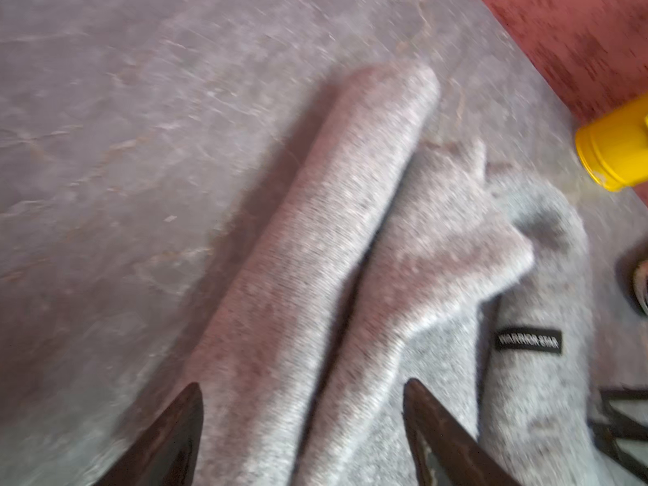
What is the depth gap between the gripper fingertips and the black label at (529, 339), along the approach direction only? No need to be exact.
9 cm
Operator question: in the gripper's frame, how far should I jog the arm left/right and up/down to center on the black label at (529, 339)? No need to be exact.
right 17 cm / down 7 cm
